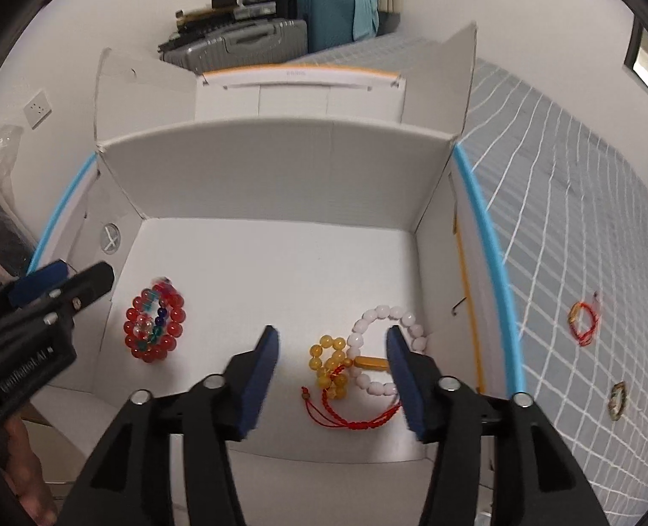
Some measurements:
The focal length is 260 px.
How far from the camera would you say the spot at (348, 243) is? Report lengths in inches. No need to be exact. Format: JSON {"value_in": 10}
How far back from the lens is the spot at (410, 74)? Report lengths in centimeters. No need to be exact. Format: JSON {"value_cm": 31}
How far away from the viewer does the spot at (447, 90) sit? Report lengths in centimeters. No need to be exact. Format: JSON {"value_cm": 18}
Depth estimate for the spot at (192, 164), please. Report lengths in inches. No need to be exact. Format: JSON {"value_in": 8}
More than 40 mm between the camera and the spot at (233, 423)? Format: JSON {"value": true}
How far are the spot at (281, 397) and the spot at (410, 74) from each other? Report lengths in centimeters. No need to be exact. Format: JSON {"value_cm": 44}
